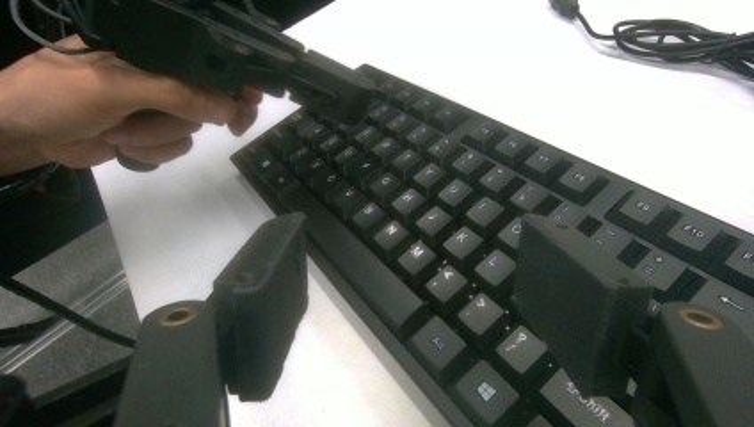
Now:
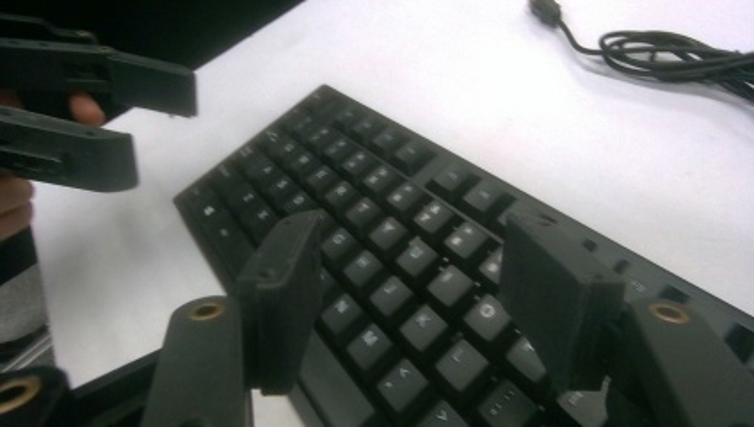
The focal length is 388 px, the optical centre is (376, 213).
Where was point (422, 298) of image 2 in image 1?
[460, 223]
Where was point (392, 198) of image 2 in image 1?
[431, 149]
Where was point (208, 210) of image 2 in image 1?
[265, 163]
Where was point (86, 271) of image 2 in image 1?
[150, 218]
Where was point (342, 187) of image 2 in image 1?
[386, 142]
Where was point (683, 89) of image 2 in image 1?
[687, 68]
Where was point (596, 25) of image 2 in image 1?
[610, 17]
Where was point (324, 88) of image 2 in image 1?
[366, 66]
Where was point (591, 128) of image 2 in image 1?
[604, 100]
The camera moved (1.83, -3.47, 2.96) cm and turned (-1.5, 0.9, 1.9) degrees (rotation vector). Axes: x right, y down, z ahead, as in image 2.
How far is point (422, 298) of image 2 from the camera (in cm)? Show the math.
Match in image 1: (460, 223)
Lens distortion: small
Corrected for the turn = (460, 223) rotated by (1.5, -0.9, -1.9) degrees = (454, 210)
Shift in y = 210 − 298 = -88 px
Pixels from centre = 210 − 213 = -3 px
Depth = (focal length × move down − pixels from centre × move ahead) / shift = (388 × (-3.47) − (-3) × 2.96) / (-88) = (-1346.36 − (-8.88)) / (-88) = -1337.48 / (-88) = 15.2 cm
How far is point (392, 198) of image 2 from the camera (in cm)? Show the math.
Match in image 1: (431, 149)
Lens distortion: small
Corrected for the turn = (431, 149) rotated by (1.5, -0.9, -1.9) degrees = (423, 137)
Shift in y = 137 − 198 = -61 px
Pixels from centre = 137 − 213 = -76 px
Depth = (focal length × move down − pixels from centre × move ahead) / shift = (388 × (-3.47) − (-76) × 2.96) / (-61) = (-1346.36 − (-224.96)) / (-61) = -1121.4 / (-61) = 18.4 cm
